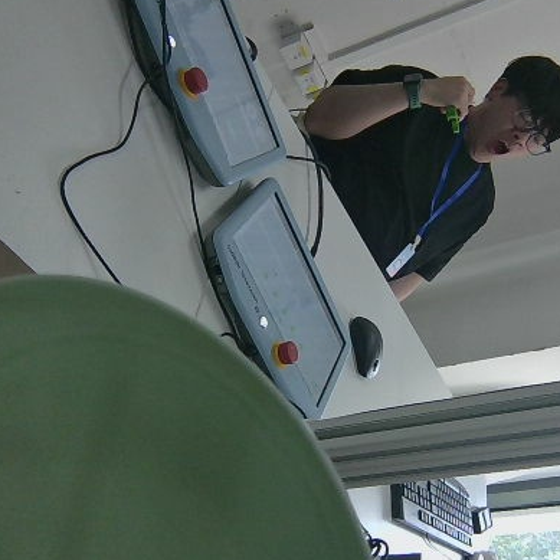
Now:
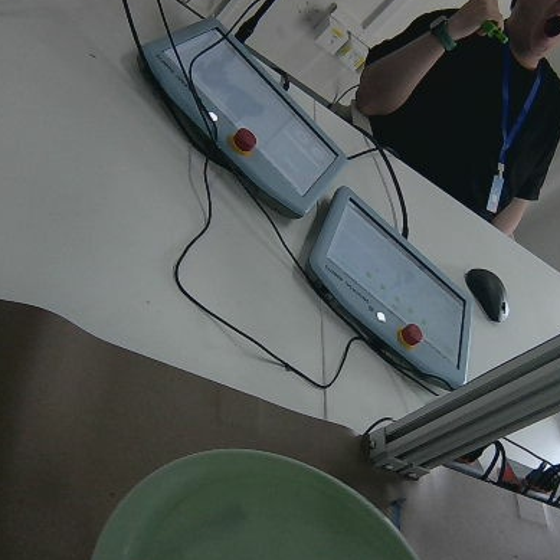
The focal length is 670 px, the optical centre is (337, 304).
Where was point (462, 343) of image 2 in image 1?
[329, 383]
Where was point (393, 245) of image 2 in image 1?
[299, 258]
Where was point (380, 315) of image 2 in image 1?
[263, 321]
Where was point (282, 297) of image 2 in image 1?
[170, 258]
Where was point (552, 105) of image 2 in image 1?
[478, 204]
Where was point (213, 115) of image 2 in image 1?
[172, 41]
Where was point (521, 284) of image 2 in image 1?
[396, 351]
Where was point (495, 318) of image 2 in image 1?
[363, 373]
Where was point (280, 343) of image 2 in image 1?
hidden
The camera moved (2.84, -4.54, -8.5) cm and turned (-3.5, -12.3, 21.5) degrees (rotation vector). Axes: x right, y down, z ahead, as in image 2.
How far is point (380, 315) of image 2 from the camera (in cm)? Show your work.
Match in image 1: (263, 321)
Lens distortion: small
Without the rotation = (263, 321) rotated by (3.5, 12.3, -21.5) degrees = (408, 280)
Shift in y = 280 − 315 = -35 px
Pixels from centre = 280 − 304 = -24 px
Depth = (focal length × move down − pixels from centre × move ahead) ÷ shift = (670 × (-4.54) − (-24) × (-8.5)) ÷ (-35) = (-3041.8 − 204) ÷ (-35) = -3245.8 ÷ (-35) = 92.7 cm
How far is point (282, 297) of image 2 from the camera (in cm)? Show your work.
Match in image 1: (170, 258)
Lens distortion: small
Without the rotation = (170, 258) rotated by (3.5, 12.3, -21.5) degrees = (301, 256)
Shift in y = 256 − 297 = -41 px
Pixels from centre = 256 − 304 = -48 px
Depth = (focal length × move down − pixels from centre × move ahead) ÷ shift = (670 × (-4.54) − (-48) × (-8.5)) ÷ (-41) = (-3041.8 − 408) ÷ (-41) = -3449.8 ÷ (-41) = 84.1 cm
